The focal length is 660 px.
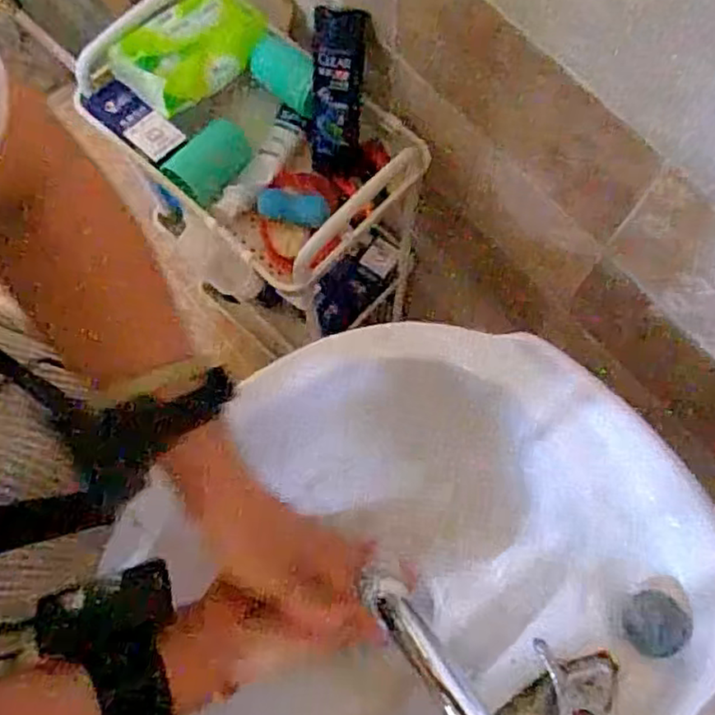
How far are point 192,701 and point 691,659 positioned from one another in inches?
13.02

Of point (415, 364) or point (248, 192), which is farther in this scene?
point (248, 192)

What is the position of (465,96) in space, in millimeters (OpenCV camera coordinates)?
(117, -283, 691)

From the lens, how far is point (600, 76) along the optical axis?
0.48 m

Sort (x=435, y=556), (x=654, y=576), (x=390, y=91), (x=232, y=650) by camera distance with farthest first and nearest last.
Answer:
(x=390, y=91) > (x=435, y=556) > (x=654, y=576) > (x=232, y=650)

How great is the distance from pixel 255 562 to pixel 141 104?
0.57 metres

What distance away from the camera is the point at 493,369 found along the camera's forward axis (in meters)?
0.56

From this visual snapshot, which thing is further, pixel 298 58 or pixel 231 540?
pixel 298 58

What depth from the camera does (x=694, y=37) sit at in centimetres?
40.5

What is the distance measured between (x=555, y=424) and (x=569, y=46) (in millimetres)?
302

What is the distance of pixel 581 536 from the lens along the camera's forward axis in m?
0.52

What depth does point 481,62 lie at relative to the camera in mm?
678

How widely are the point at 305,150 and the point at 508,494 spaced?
0.48 meters

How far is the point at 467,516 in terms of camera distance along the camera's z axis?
0.56m

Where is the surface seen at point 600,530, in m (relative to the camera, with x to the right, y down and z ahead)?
(0.192, 0.135, 0.513)

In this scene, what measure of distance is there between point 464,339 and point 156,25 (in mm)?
518

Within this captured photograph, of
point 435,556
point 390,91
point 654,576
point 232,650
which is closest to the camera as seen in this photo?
point 232,650

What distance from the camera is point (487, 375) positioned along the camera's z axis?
22.17 inches

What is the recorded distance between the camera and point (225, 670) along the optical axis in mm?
406

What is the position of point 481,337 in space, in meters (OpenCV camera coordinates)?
(0.108, -0.018, 0.561)

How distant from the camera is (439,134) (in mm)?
726

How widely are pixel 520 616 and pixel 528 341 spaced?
0.711 feet

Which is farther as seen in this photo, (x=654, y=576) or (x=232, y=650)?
(x=654, y=576)
